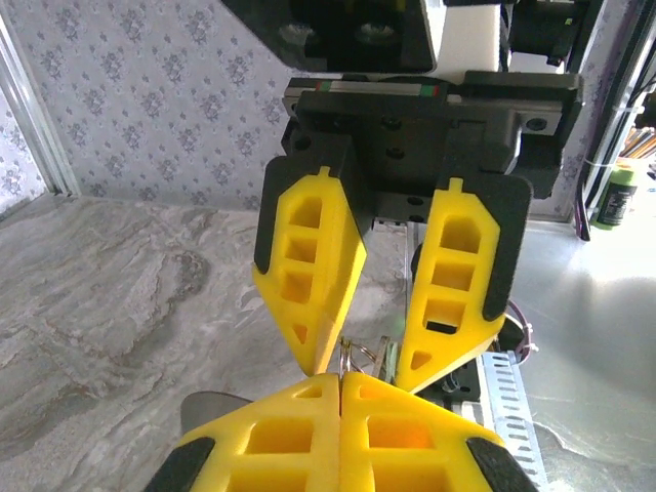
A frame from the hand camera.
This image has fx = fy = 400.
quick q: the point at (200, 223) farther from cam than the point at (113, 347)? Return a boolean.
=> True
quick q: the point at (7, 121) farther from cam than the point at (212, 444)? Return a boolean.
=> True
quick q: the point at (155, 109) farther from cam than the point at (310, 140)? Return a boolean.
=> True
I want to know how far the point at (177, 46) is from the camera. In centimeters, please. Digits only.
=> 67.1
